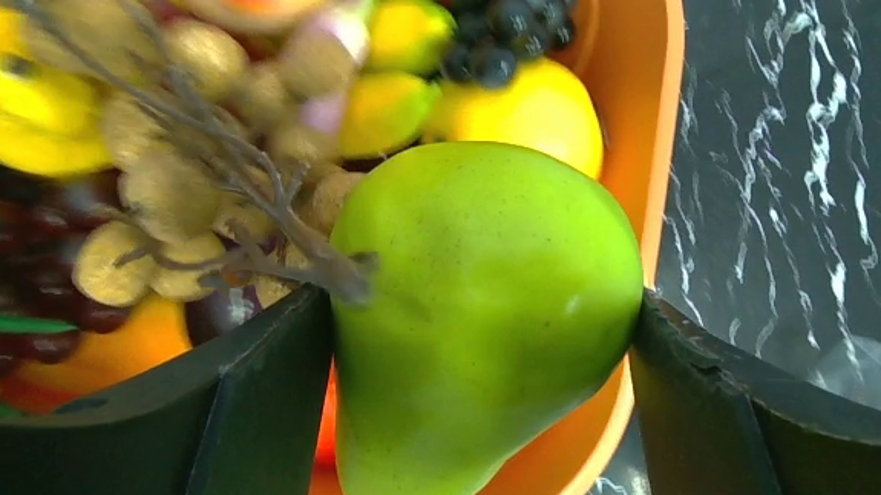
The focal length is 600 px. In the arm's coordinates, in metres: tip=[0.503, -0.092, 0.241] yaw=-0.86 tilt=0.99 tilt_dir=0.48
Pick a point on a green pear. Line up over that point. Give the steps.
Green pear: at (497, 321)
Going straight down, the gripper lands at: (483, 297)
Offset right in the image ≈ -0.010 m (measured in the arm's xy plane; from this camera angle, the point appears right of the landing spot)
Offset up in the image ≈ -0.003 m
Image right, in the arm's axes = (cos(yaw), sin(yaw)) = (cos(-0.86), sin(-0.86)) = (0.652, -0.758)
Image up, in the arm's axes = (-sin(yaw), cos(yaw)) = (0.758, 0.652)
Move = offset right · image right + offset up · image up = -0.010 · (0.652, -0.758) + (-0.003) · (0.758, 0.652) = (-0.009, 0.006) m
Goal = tip + move = (0.503, -0.092) + (-0.009, 0.006) = (0.494, -0.086) m
Length of the move = √((-0.009)² + 0.006²) = 0.011 m
Lined up before the move (within 0.02 m)? 0.011 < 0.02, so yes
